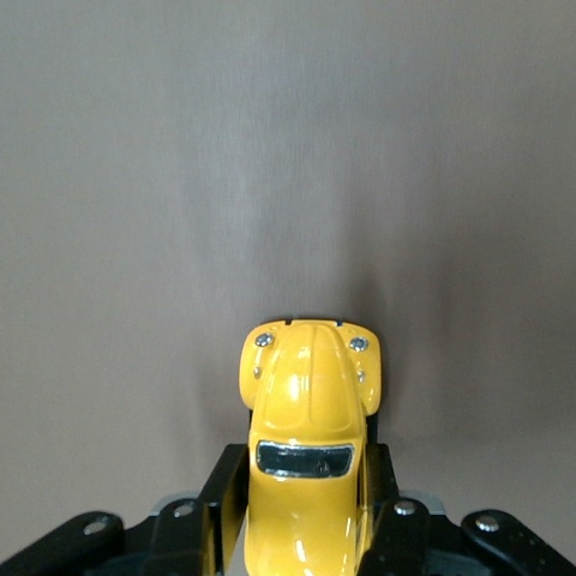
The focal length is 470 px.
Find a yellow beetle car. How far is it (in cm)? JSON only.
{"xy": [311, 372], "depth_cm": 14.3}
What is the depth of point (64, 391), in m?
0.173
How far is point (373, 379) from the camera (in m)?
0.148
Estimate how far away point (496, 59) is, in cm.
14.5
